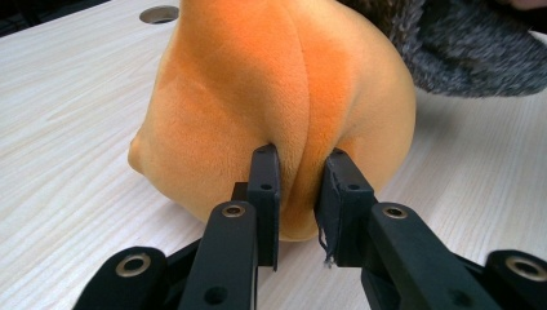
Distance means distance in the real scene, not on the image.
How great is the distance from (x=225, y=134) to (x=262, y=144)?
0.046 feet

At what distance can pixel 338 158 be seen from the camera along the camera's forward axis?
9.3 centimetres

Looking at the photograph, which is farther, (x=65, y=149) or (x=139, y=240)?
(x=65, y=149)

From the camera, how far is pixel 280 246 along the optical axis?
0.518ft

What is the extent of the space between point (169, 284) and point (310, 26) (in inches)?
3.22

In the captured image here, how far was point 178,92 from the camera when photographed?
103 millimetres

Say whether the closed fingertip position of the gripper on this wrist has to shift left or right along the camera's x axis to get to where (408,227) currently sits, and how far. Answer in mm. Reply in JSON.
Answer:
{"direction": "right", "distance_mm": 22}

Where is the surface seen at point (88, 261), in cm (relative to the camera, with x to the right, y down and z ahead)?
(-10.0, 5.7, 14.9)

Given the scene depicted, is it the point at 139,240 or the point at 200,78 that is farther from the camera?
the point at 139,240

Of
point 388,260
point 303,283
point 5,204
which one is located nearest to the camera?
point 388,260

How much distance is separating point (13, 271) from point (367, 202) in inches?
7.17

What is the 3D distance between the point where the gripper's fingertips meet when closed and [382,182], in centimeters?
4.5

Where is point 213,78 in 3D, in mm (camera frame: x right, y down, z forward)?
(-20, -26, 95)

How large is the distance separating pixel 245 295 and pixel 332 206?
42 mm

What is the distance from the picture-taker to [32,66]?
0.268 metres

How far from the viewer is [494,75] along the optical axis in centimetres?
14.6

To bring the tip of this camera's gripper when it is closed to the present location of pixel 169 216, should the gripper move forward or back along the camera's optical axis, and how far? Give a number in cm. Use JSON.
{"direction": "forward", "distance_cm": 5.4}

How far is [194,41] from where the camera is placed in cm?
9.3

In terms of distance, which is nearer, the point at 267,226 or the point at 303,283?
the point at 267,226

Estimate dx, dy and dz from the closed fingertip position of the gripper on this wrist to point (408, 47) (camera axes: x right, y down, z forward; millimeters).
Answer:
(62, -65, 35)

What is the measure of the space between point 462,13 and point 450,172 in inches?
4.06

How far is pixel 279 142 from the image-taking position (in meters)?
0.093

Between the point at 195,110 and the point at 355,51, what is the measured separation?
58mm

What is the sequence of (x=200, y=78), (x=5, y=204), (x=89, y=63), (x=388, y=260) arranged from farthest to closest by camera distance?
(x=89, y=63) > (x=5, y=204) > (x=200, y=78) > (x=388, y=260)

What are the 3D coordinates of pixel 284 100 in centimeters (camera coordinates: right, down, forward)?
(0.3, -1.7, 8.7)

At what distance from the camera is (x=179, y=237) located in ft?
0.523

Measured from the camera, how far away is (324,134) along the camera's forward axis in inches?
3.56
